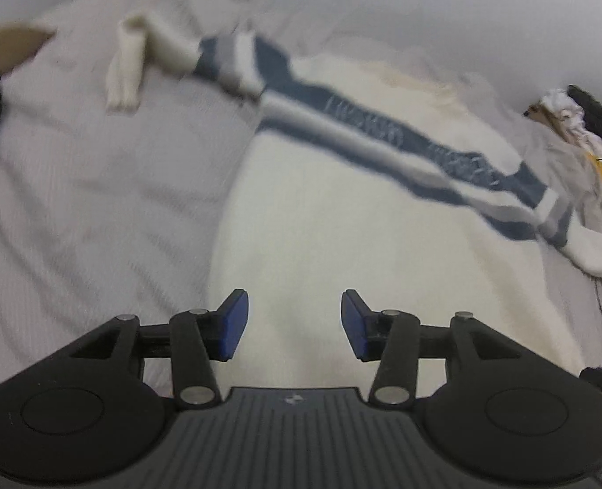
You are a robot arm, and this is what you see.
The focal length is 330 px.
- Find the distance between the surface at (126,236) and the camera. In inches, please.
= 12.2
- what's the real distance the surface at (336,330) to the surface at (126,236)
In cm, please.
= 23.1
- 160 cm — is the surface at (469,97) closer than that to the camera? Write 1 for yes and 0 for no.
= 1
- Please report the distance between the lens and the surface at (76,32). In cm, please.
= 51.0
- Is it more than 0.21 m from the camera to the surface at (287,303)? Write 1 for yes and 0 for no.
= 1
